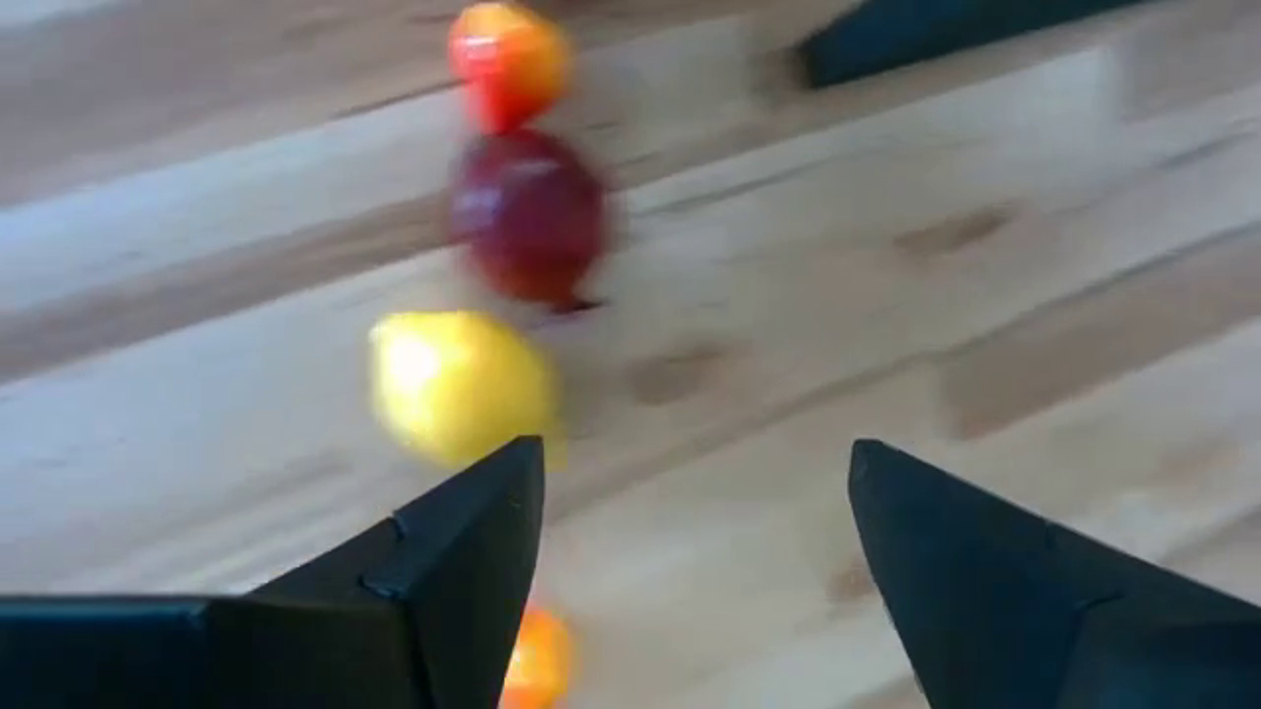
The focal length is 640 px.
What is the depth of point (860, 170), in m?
0.227
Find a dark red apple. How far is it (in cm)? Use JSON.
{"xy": [529, 213], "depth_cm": 16.6}
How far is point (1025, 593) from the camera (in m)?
0.062
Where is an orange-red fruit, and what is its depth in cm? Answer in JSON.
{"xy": [509, 56], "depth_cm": 17.2}
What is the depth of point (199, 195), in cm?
18.1
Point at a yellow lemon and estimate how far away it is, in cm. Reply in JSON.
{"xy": [465, 385], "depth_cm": 17.5}
